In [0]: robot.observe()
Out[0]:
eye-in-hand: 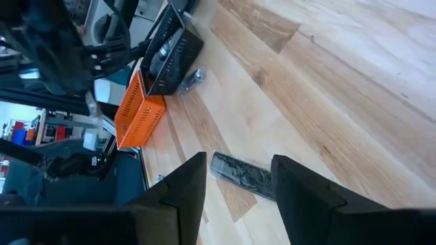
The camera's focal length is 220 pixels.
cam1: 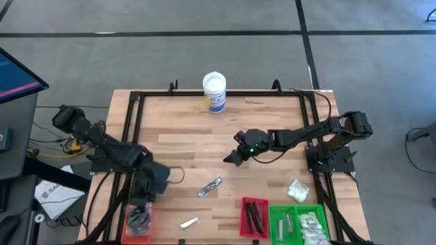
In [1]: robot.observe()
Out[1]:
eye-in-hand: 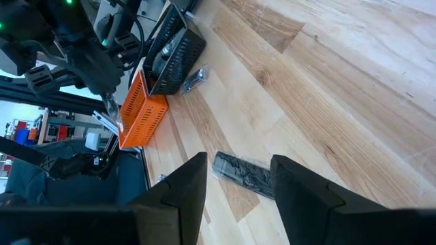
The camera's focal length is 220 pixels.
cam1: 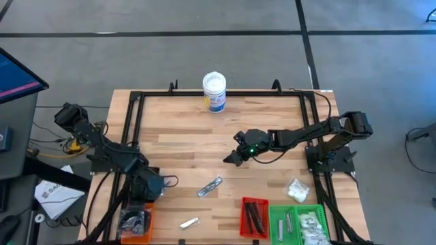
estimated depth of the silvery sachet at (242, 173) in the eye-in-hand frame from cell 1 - 0.27 m
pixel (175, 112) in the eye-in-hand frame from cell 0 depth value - 0.43 m
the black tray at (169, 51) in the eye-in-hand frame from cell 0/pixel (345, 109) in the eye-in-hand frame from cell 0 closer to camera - pixel (345, 109) in the eye-in-hand frame from cell 0
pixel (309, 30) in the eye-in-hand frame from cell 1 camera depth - 0.24 m
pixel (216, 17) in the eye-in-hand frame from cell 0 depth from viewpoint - 0.38 m
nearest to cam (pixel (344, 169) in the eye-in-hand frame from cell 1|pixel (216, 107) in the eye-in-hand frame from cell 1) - pixel (344, 169) in the eye-in-hand frame from cell 1
